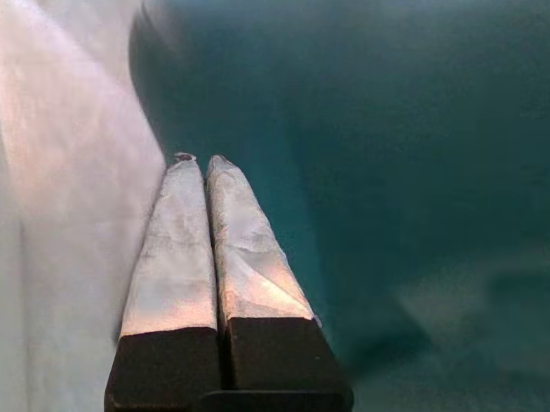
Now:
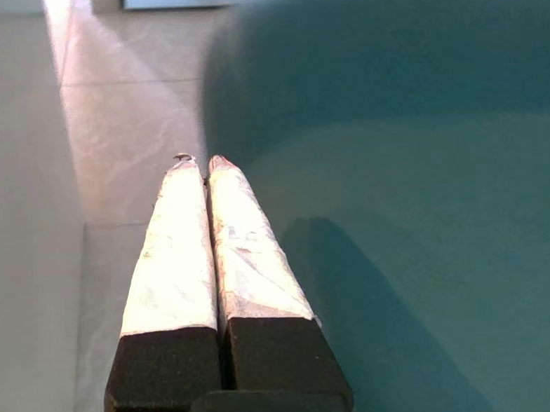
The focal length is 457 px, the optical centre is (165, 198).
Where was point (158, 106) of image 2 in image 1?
[90, 87]
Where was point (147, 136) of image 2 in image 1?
[81, 121]
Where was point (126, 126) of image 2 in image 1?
[57, 110]
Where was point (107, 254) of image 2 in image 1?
[50, 257]
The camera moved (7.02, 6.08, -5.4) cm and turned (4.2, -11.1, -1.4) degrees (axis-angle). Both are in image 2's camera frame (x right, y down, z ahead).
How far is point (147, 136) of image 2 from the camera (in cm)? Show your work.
In image 1: (81, 121)
Lens distortion: small
Without the rotation = (81, 121) rotated by (-4.2, 11.1, 1.4) degrees = (172, 155)
Shift in x = 172 − 147 = 25 px
Pixels from centre = 172 − 165 = 7 px
Depth = (focal length × move right − pixels from centre × move ahead) / shift = (457 × 7.02 − 7 × (-5.4)) / 25 = (3208.14 − (-37.8)) / 25 = 3245.94 / 25 = 129.8 cm
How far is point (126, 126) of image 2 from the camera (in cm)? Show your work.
In image 1: (57, 110)
Lens distortion: small
Without the rotation = (57, 110) rotated by (-4.2, 11.1, 1.4) degrees = (150, 145)
Shift in x = 150 − 126 = 24 px
Pixels from centre = 150 − 165 = -15 px
Depth = (focal length × move right − pixels from centre × move ahead) / shift = (457 × 7.02 − (-15) × (-5.4)) / 24 = (3208.14 − 81) / 24 = 3127.14 / 24 = 130.3 cm
